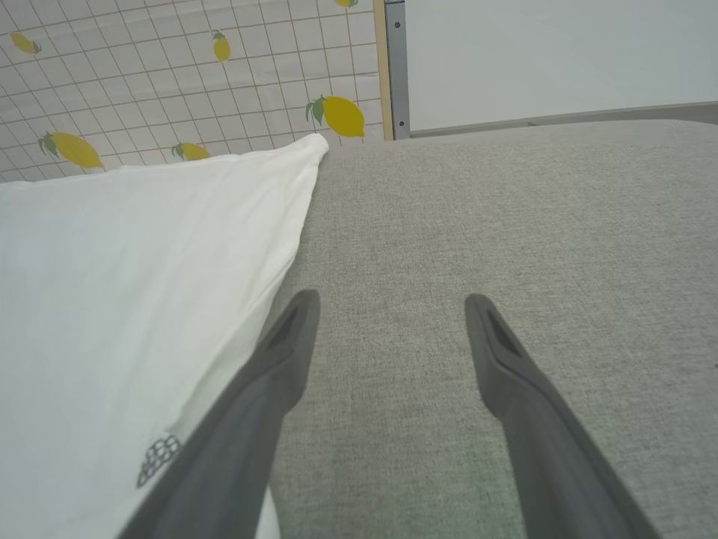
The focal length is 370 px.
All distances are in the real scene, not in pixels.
> Report the point-to-point distance between pixel 61,334 and pixel 688,388. Round it. Spell it out.
Twenty-seven centimetres.
> how far away is pixel 457,305 from the camera in this shot
Round it. Spell it out.
Sixteen centimetres.
> How much distance separates the camera from pixel 61,334? Round it. Spell it out.
Eighteen centimetres.
> Measure how far pixel 457,305 and pixel 25,202 are from each other. Round it. Spell it out.
Thirty-six centimetres.
> Please compute the straight-line distance between pixel 335,265 and pixel 476,192. Round it. Spell it out.
Eleven centimetres.
> Quick one: depth of pixel 25,202? Round it. Spell it out.
Thirty-one centimetres.
> From where this photo was taken, how far away is pixel 476,192? Round it. Spell it out.
Twenty-three centimetres.
> Estimate depth: pixel 20,162. Round it. Spell it out.
Eighty-four centimetres.
